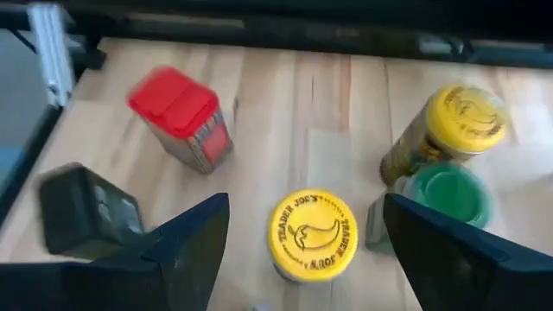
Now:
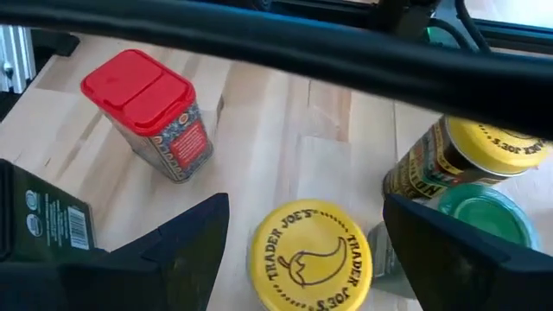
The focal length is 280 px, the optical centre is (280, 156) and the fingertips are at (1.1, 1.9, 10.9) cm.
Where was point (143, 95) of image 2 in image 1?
[176, 105]
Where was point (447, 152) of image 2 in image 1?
[427, 137]
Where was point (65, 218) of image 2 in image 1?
[122, 208]
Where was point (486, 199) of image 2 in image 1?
[452, 173]
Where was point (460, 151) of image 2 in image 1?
[437, 136]
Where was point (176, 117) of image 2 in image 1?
[205, 121]
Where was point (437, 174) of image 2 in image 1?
[421, 154]
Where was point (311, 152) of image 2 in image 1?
[317, 143]
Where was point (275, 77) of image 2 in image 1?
[281, 76]
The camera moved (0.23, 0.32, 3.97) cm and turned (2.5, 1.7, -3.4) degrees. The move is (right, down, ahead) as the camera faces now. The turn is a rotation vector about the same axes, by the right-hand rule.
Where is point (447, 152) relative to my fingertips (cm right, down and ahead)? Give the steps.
Match in image 1: (427, 137)
Lens distortion: small
Corrected for the turn = (427, 137) rotated by (-2.5, -1.7, 3.4) degrees = (417, 158)
Parallax in x = 417 - 447 = -30 px
Pixels from centre = 417 - 280 = 137 px
Depth = (focal length * move right - pixels from centre * move ahead) / parallax = (280 * 0.23 - 137 * 3.97) / (-30) = (64.4 - 543.89) / (-30) = -479.49 / (-30) = 16.0 cm
Right of the camera = (x - centre x) * depth / focal length = (447 - 280) * 16.0 / 280 = 9.5 cm
Down from the camera = (y - centre y) * depth / focal length = (152 - 156) * 16.0 / 280 = -0.2 cm
Offset = (right, down, depth) - fingertips = (9.5, -0.2, 16.0) - (1.1, 1.9, 10.9) = (8.4, -2.1, 5.1) cm
If I closed now, would that point be between the fingertips? no
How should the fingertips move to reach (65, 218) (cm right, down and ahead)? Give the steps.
Match in image 1: (122, 208)
Lens distortion: small
Corrected for the turn = (122, 208) rotated by (-2.5, -1.7, 3.4) degrees = (106, 212)
Parallax in x = 106 - 65 = 41 px
Pixels from centre = 106 - 280 = -174 px
Depth = (focal length * move right - pixels from centre * move ahead) / parallax = (280 * 0.23 - (-174) * 3.97) / 41 = (64.4 - (-690.78)) / 41 = 755.18 / 41 = 18.4 cm
Right of the camera ~ -14.4 cm
Down from the camera ~ 4.2 cm
Offset = (right, down, depth) - fingertips = (-14.4, 4.2, 18.4) - (1.1, 1.9, 10.9) = (-15.5, 2.3, 7.5) cm
If I closed now, would that point be between the fingertips? no
